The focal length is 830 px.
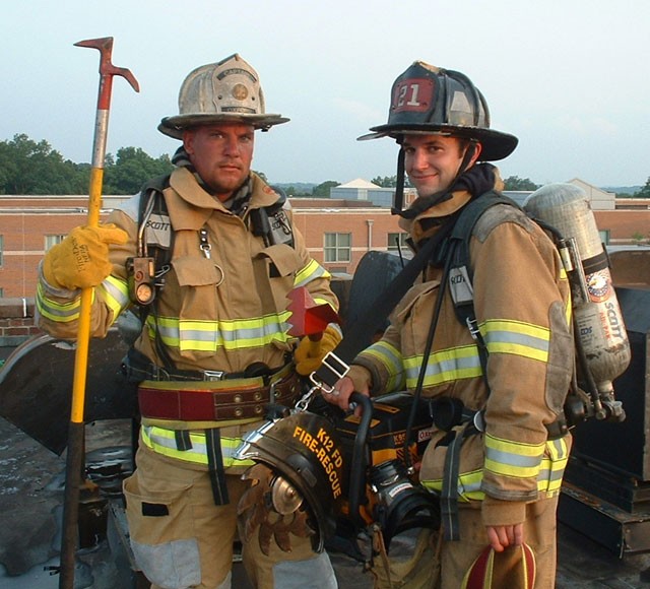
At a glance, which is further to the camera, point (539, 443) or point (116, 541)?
point (116, 541)

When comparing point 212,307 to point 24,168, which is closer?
point 212,307

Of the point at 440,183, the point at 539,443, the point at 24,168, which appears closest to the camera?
the point at 539,443

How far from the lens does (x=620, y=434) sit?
12.3ft

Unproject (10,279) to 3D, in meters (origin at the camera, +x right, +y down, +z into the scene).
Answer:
(-15.21, -0.71, 40.34)

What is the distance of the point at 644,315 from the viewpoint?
3.67 m

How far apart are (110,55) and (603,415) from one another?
6.81ft

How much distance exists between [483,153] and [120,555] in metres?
2.51

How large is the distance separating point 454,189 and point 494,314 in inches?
20.5

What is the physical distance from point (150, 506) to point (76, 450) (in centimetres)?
33

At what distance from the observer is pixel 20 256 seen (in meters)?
39.6

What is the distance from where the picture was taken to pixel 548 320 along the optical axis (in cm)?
236

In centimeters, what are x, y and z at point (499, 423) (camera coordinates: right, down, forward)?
(48, 36, 232)

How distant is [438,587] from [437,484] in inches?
15.6

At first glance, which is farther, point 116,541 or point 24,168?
point 24,168

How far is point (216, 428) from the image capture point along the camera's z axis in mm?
3037

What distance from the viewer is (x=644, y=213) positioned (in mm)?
45625

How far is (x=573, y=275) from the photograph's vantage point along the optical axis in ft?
8.59

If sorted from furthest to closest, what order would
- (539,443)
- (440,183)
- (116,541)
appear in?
(116,541)
(440,183)
(539,443)

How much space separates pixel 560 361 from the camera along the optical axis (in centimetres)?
237

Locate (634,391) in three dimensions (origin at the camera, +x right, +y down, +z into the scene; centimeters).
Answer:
(135, 42, 364)

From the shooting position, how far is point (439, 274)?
270cm

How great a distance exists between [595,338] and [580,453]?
1568 millimetres
